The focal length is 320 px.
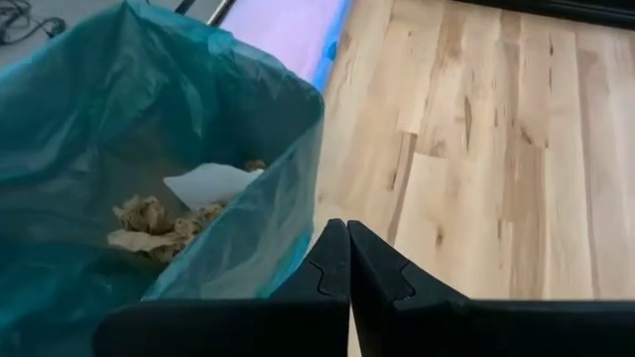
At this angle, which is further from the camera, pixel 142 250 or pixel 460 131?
pixel 460 131

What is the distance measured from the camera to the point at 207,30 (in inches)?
8.44

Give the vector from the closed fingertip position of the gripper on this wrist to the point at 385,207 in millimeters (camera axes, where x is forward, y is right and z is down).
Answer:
(298, 72, 13)

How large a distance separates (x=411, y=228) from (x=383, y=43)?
33.3 cm

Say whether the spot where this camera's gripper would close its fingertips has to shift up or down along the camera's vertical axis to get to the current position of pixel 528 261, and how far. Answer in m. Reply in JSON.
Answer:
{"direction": "down", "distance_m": 0.074}

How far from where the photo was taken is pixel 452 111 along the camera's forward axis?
18.86 inches

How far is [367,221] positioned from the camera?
399 millimetres

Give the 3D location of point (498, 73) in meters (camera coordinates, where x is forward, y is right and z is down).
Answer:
(0.512, 0.286, -0.174)

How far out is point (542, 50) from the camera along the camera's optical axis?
534 millimetres

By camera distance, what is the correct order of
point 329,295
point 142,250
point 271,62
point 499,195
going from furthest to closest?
point 499,195 > point 142,250 > point 271,62 > point 329,295

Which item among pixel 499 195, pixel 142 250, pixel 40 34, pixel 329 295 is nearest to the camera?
pixel 329 295

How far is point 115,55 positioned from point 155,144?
0.072 metres

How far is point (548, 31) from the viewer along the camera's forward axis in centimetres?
55.5

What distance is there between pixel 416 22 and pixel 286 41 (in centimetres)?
24.0

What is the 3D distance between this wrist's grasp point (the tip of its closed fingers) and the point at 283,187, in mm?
79

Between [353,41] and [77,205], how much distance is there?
1.533 ft

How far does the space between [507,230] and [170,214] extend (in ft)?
1.261

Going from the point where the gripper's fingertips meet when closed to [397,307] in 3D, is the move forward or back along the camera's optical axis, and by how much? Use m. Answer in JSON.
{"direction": "back", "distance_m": 0.053}

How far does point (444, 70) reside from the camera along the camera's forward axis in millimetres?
518

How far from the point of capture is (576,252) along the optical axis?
37.9 centimetres

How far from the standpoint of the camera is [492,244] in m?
0.384

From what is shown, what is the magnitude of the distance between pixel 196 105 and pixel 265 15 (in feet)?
1.239

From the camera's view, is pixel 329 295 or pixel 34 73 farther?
pixel 34 73

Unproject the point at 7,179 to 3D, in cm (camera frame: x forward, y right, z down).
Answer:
(21.1, -20.7, -0.2)

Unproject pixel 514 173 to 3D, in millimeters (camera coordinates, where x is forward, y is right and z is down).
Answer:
(430, 261, -12)

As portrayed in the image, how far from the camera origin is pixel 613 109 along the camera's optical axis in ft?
1.556

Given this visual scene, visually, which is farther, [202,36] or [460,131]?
[460,131]
